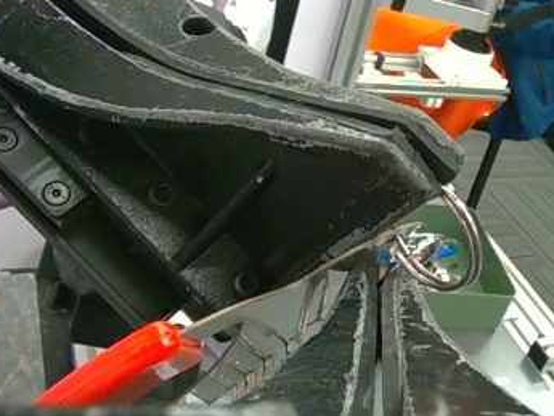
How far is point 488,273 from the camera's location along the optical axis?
886mm

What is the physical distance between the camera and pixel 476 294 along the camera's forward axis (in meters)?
0.81

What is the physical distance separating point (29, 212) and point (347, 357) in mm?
116

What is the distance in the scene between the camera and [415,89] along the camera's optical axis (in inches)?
53.56

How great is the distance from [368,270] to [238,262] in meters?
0.04

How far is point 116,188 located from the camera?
174 millimetres

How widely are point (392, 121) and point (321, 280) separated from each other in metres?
0.05

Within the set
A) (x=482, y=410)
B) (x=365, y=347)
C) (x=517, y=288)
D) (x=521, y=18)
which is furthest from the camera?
(x=521, y=18)

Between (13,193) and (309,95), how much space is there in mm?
89

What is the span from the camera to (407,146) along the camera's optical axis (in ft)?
0.39

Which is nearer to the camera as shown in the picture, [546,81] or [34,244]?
[34,244]

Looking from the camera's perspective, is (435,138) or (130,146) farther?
(130,146)

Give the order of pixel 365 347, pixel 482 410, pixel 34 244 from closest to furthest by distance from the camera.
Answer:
pixel 482 410
pixel 365 347
pixel 34 244

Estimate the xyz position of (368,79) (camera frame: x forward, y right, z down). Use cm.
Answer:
(133.7, 18.1, -25.0)

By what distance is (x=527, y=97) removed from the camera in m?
1.59

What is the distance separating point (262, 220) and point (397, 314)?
5.5cm

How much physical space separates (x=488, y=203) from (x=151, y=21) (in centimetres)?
259.0

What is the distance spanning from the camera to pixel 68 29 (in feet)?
0.57

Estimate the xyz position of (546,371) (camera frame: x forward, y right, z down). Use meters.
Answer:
(0.799, 0.325, 0.198)

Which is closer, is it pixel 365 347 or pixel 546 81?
pixel 365 347

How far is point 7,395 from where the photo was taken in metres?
0.67

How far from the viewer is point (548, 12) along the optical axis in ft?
4.65

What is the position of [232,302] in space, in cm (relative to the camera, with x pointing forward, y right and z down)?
(17.4, -1.0, 2.3)
